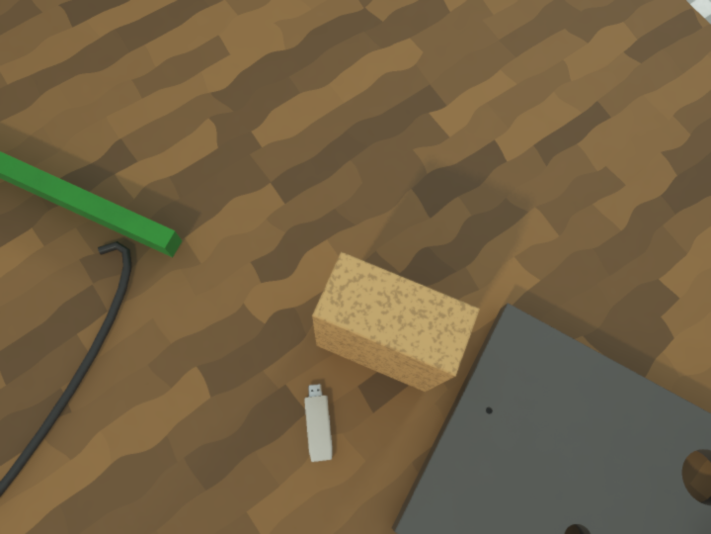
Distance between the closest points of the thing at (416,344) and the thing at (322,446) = 0.021 m
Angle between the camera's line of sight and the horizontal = 73 degrees
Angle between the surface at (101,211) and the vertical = 89 degrees
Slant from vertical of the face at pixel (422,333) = 90 degrees
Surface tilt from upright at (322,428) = 90 degrees
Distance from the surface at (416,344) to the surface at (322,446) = 0.107 m
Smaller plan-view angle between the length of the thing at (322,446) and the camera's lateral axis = 83 degrees
